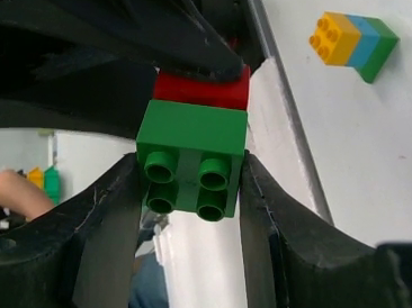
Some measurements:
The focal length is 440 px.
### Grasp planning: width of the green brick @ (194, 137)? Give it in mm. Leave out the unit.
30

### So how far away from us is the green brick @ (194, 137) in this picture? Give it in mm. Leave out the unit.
129

